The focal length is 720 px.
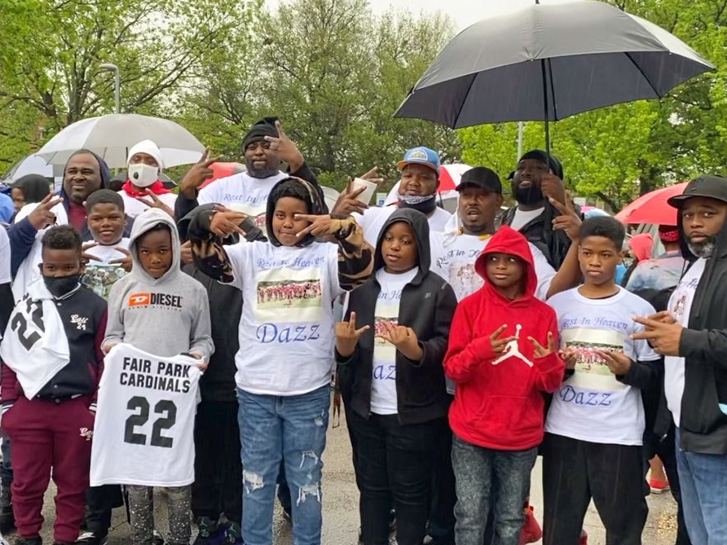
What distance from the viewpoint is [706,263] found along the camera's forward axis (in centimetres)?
319

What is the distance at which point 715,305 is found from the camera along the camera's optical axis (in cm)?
305

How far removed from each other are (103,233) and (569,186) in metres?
24.0

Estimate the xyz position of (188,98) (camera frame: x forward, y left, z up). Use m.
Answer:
(28.23, 6.85, 6.80)

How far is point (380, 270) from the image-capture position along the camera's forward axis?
384 cm

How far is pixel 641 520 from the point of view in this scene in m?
3.48

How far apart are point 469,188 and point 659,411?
1564mm

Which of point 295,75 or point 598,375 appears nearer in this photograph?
point 598,375

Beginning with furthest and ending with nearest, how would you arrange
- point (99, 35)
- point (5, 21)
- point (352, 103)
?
point (352, 103), point (99, 35), point (5, 21)

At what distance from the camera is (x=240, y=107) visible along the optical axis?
35655 mm

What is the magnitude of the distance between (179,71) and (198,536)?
2382 centimetres

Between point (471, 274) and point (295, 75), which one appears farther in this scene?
point (295, 75)

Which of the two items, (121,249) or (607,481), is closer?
(607,481)

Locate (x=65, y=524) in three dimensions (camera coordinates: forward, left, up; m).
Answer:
(3.85, 1.60, -1.35)

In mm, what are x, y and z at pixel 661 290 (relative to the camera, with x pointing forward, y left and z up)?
(4095, -1681, -101)

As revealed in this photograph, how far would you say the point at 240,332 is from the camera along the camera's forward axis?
151 inches

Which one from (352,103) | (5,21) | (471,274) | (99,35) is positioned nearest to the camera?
(471,274)

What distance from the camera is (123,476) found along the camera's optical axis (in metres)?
3.66

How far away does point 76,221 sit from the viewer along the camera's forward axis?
15.6 feet

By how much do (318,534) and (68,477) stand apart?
139cm

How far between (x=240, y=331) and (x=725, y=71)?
2382 cm

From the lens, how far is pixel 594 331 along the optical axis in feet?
11.5

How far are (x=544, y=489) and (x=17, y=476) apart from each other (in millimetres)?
2786
